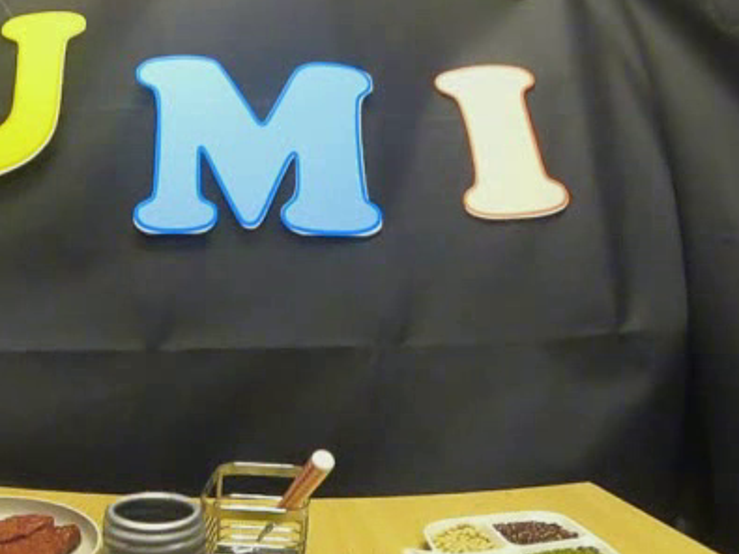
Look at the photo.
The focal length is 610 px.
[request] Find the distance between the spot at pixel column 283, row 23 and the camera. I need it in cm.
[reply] 79.8 centimetres
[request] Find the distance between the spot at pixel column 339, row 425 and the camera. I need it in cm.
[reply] 72.9 centimetres
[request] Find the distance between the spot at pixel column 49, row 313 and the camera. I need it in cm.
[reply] 65.5 centimetres
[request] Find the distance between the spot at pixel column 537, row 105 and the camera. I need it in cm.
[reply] 88.3 centimetres
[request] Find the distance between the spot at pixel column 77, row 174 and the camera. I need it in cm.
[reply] 68.9 centimetres
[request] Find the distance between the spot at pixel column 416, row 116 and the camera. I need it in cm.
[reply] 82.2 centimetres
